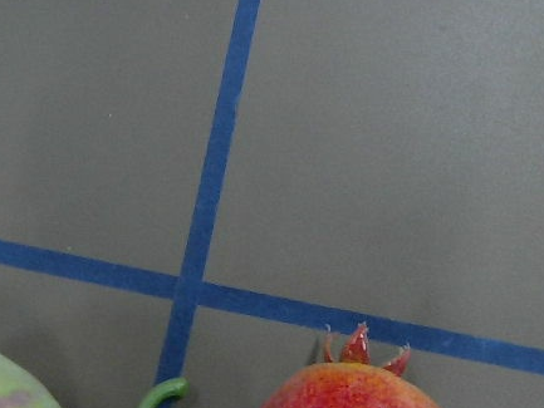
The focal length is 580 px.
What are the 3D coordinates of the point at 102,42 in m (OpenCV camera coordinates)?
(-0.075, -0.072, 0.256)

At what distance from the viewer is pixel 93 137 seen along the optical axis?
0.249 meters

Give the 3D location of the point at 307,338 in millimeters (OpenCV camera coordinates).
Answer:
(14, 54, 233)

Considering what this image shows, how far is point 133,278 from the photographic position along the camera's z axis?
239mm

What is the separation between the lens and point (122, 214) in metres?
0.243

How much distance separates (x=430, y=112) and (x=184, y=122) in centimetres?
10.6

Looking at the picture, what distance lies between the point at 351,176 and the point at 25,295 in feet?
0.464

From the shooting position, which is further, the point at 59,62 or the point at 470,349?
the point at 59,62

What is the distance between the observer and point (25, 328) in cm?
23.6

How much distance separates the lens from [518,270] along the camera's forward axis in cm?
23.6

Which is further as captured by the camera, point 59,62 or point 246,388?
point 59,62

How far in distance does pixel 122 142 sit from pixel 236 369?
4.15 inches

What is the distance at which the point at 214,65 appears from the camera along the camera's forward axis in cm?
25.3

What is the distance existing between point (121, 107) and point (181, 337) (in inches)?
3.95

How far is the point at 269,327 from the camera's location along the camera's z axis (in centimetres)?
23.5

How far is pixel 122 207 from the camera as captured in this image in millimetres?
243

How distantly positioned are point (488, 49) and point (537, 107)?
33mm

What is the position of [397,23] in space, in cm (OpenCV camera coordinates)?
(5.6, -8.1, 25.4)

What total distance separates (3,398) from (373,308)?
136 mm

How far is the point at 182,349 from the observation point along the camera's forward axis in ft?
0.767
